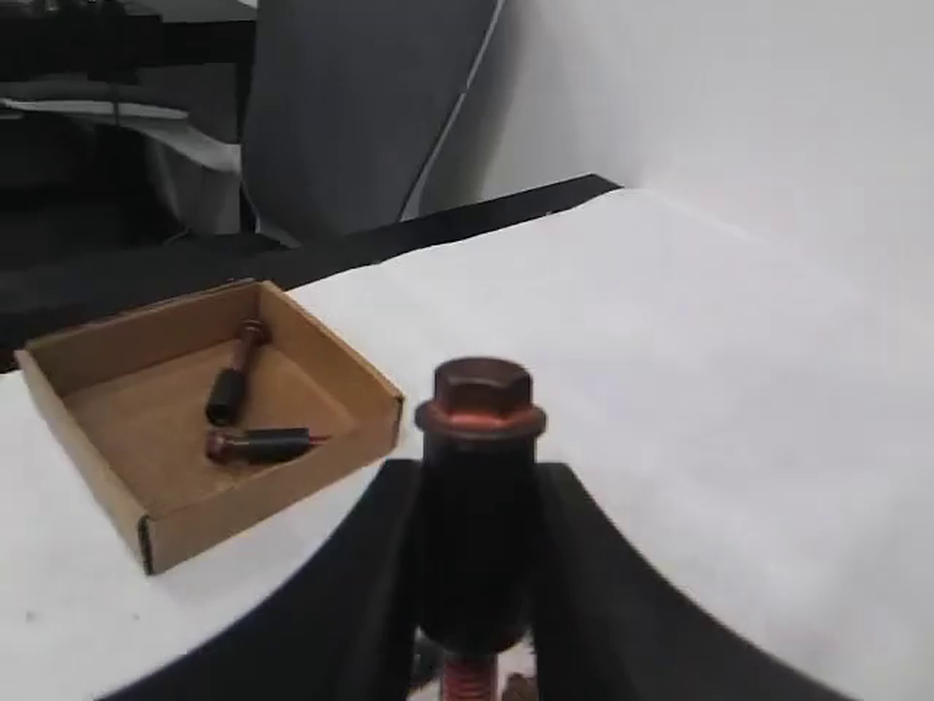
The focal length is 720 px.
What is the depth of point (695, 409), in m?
0.52
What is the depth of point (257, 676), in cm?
6.1
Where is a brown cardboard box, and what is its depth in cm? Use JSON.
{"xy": [121, 383], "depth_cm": 45.3}
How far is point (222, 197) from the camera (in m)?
1.76
